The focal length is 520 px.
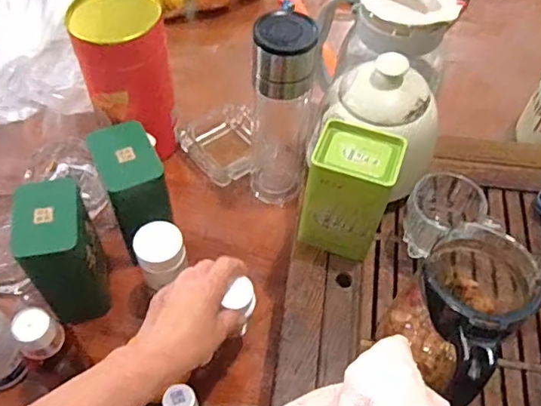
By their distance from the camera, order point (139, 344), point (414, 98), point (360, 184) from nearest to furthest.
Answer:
point (139, 344) < point (360, 184) < point (414, 98)

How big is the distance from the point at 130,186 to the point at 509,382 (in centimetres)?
40.4

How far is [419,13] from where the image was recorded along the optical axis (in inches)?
23.53

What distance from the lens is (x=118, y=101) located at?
620mm

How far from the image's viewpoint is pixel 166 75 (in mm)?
654

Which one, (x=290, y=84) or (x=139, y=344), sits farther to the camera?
(x=290, y=84)

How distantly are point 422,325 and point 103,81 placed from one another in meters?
0.427

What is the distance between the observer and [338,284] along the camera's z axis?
52.5 centimetres

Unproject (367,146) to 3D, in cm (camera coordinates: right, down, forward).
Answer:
(8.5, -4.8, 48.2)

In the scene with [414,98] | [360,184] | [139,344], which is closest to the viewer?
[139,344]

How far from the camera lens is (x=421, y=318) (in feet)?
1.456

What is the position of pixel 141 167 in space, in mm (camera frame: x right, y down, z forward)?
(-135, -34, 539)

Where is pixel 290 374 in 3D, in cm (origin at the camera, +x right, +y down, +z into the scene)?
(1.8, 15.9, 46.6)

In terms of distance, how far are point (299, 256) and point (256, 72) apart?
0.194 m

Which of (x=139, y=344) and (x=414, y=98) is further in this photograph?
(x=414, y=98)

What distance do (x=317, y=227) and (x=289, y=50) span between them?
16.9 cm

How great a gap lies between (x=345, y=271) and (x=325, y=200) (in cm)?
8.6

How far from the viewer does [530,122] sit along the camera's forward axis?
27.74 inches

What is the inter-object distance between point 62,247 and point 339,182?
0.266 m

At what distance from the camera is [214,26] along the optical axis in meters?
0.922

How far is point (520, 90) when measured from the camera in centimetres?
81.0

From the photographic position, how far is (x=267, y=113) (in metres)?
0.705
